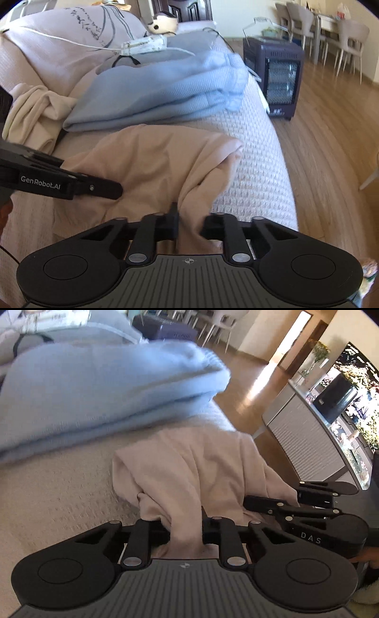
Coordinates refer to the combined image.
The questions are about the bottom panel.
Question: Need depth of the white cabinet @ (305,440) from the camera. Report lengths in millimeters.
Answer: 655 millimeters, roughly.

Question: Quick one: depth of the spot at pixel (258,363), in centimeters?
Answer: Estimated at 279.7 centimeters.

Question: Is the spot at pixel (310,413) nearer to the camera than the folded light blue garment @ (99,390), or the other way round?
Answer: Should be the folded light blue garment @ (99,390).

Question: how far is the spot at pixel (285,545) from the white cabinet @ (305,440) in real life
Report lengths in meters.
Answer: I'd say 0.779 meters.

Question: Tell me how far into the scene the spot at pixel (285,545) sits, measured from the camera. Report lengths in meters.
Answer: That's 0.064 meters.

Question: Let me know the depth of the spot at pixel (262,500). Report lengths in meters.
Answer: Somewhere near 0.151 meters.

